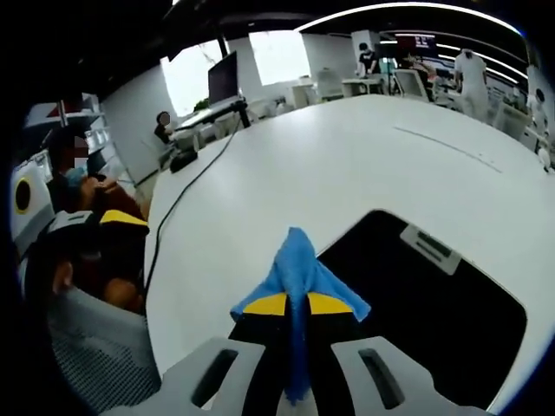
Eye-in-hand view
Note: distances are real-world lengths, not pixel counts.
point x=225, y=309 distance from point x=360, y=306 = 0.11 m
point x=410, y=163 distance from point x=222, y=210 = 0.30 m
point x=239, y=161 distance from point x=272, y=84 = 4.92 m
closest to lens, point x=222, y=210 or point x=360, y=306 = point x=360, y=306
range to point x=355, y=87 = 3.08 m
